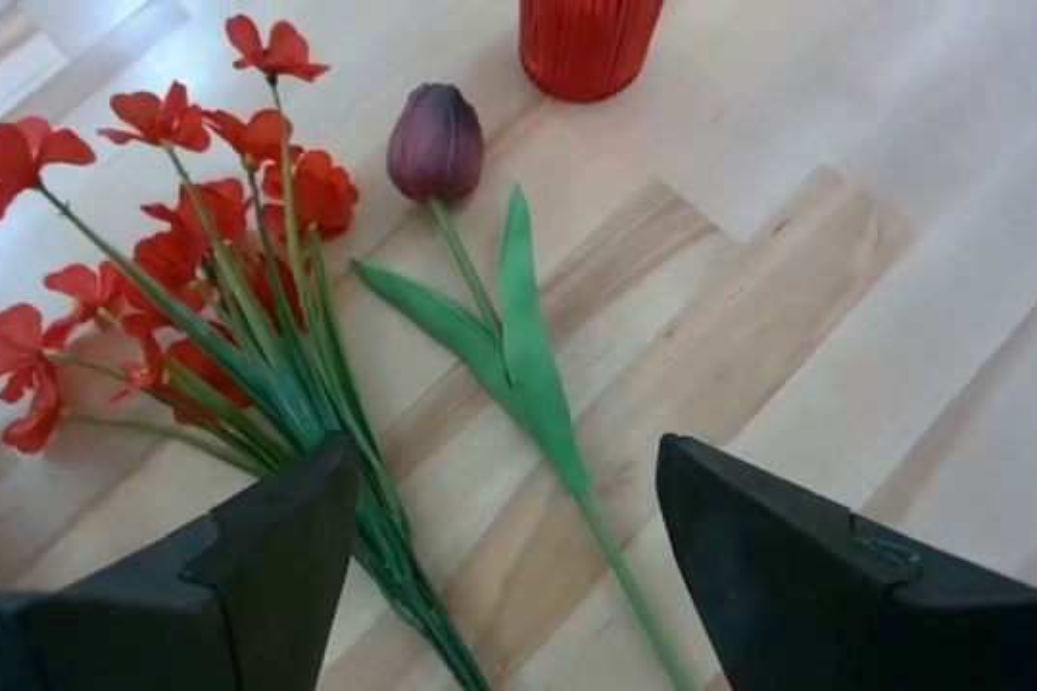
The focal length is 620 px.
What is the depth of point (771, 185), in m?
0.236
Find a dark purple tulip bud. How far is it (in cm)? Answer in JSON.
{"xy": [436, 146], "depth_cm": 21.9}
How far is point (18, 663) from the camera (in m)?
0.036
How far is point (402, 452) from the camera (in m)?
0.221
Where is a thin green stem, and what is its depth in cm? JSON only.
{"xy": [663, 649], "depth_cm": 19.8}
